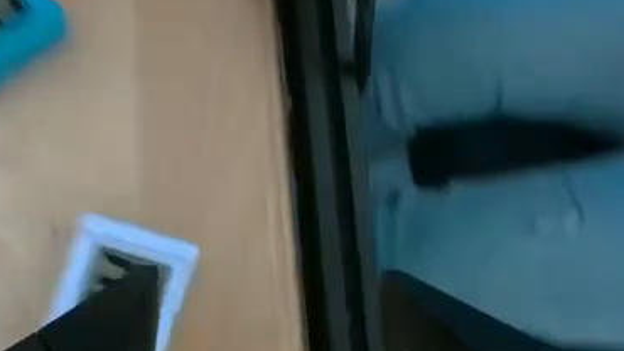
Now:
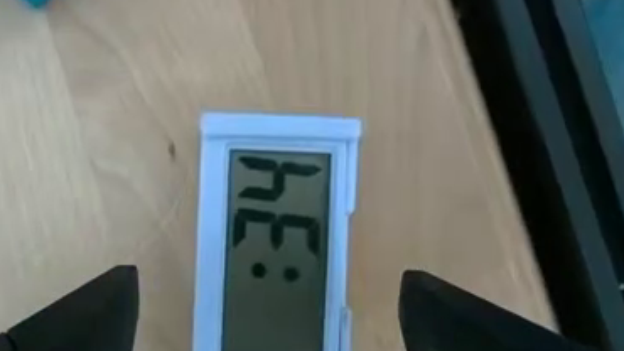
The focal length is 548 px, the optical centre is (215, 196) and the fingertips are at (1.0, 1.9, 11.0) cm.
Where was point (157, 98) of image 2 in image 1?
[55, 190]
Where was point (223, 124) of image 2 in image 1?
[100, 224]
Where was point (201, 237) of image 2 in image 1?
[57, 303]
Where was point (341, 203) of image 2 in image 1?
[169, 304]
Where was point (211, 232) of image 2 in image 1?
[66, 301]
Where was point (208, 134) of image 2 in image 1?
[87, 229]
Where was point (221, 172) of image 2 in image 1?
[86, 259]
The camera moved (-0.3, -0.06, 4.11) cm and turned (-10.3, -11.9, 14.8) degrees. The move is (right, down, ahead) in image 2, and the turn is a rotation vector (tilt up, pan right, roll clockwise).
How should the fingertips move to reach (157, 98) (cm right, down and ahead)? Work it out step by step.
In image 1: (55, 190)
Lens distortion: small
Without the rotation = (55, 190) rotated by (10.3, 11.9, -14.8) degrees = (162, 119)
Disparity in y = 119 - 98 = 21 px
Pixels from centre = 119 - 196 = -77 px
Depth = (focal length * move down - pixels from centre * move ahead) / disparity = (548 * (-0.06) - (-77) * 4.11) / 21 = (-32.88 - (-316.47)) / 21 = 283.59 / 21 = 13.5 cm
Right of the camera = (x - centre x) * depth / focal length = (157 - 215) * 13.5 / 548 = -1.4 cm
Down from the camera = (y - centre y) * depth / focal length = (98 - 196) * 13.5 / 548 = -2.4 cm
From the fingertips = (right, down, depth) - fingertips = (-1.4, -2.4, 13.5) - (1.0, 1.9, 11.0) = (-2.4, -4.3, 2.5) cm
Between the fingers? no
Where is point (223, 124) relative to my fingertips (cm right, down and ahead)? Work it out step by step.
In image 1: (100, 224)
Lens distortion: small
Without the rotation = (100, 224) rotated by (10.3, 11.9, -14.8) degrees = (212, 140)
Disparity in y = 140 - 124 = 16 px
Pixels from centre = 140 - 196 = -56 px
Depth = (focal length * move down - pixels from centre * move ahead) / disparity = (548 * (-0.06) - (-56) * 4.11) / 16 = (-32.88 - (-230.16)) / 16 = 197.28 / 16 = 12.3 cm
Right of the camera = (x - centre x) * depth / focal length = (223 - 215) * 12.3 / 548 = 0.2 cm
Down from the camera = (y - centre y) * depth / focal length = (124 - 196) * 12.3 / 548 = -1.6 cm
From the fingertips = (right, down, depth) - fingertips = (0.2, -1.6, 12.3) - (1.0, 1.9, 11.0) = (-0.8, -3.5, 1.3) cm
Between the fingers? no
